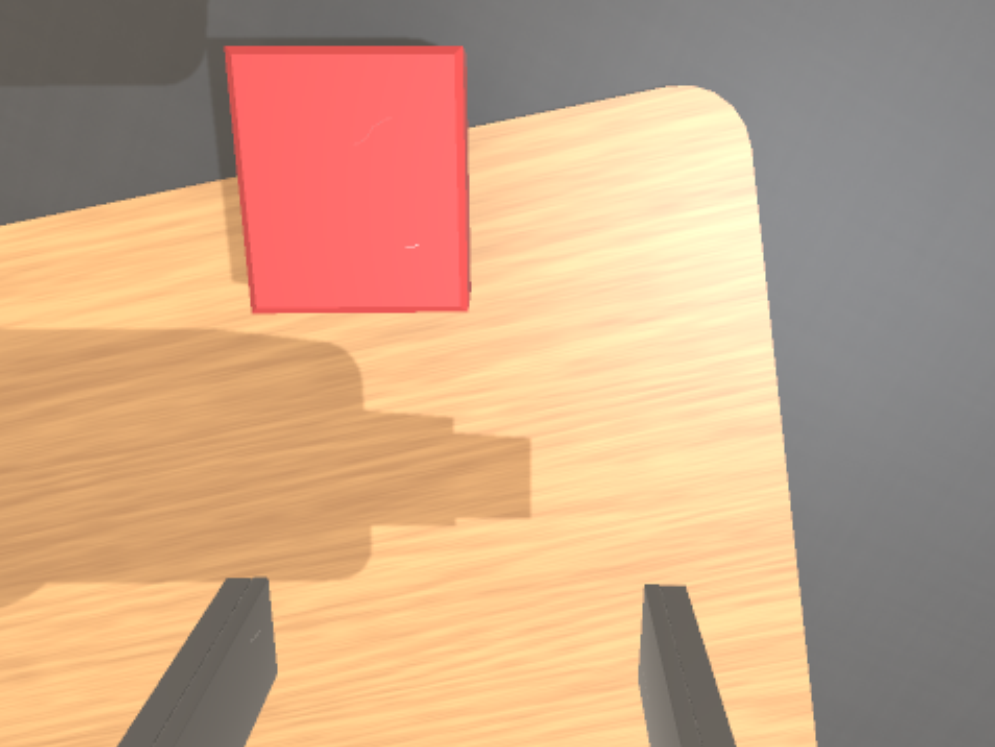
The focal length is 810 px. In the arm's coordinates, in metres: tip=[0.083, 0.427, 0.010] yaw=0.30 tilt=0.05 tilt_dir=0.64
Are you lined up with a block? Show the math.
Block: at (353, 176)
Where the gripper would land: (467, 488)
Offset right in the image ~ -0.017 m
Offset up in the image ~ 0.062 m
Image right, in the arm's axes = (cos(yaw), sin(yaw)) = (cos(0.30), sin(0.30)) = (0.955, 0.296)
Image up, in the arm's axes = (-sin(yaw), cos(yaw)) = (-0.296, 0.955)
Move = offset right * image right + offset up * image up = -0.017 * (0.955, 0.296) + 0.062 * (-0.296, 0.955) = (-0.035, 0.054) m
New position = tip + move = (0.083, 0.427) + (-0.035, 0.054) = (0.048, 0.481) m
Length of the move = sqrt((-0.035)**2 + 0.054**2) = 0.064 m
Lined up (within 0.02 m)? 0.064 >= 0.02, so no
